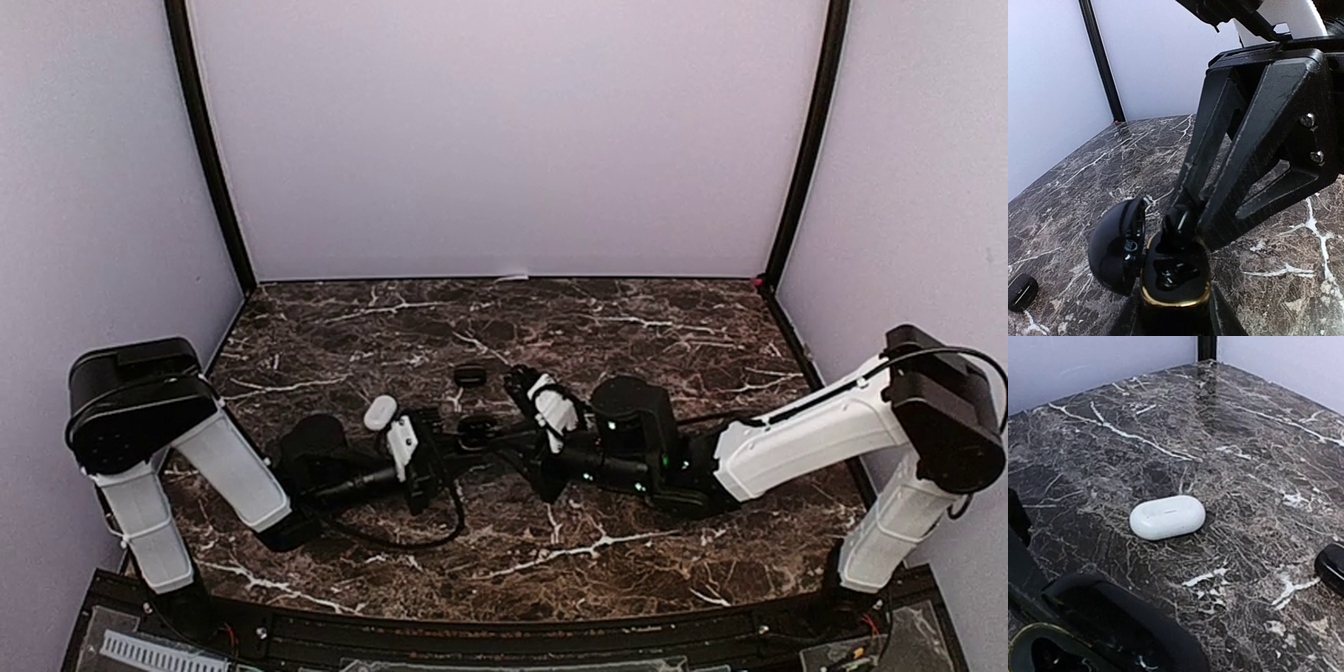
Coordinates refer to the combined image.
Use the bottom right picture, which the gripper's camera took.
[request] Is the breadth of the closed white case near (1168,517) smaller than 1 centimeter? Return a boolean.
[reply] false
[request] Give the true size of the closed white case near (1168,517) along its longest axis. Measure in cm. Number only.
[reply] 6.7
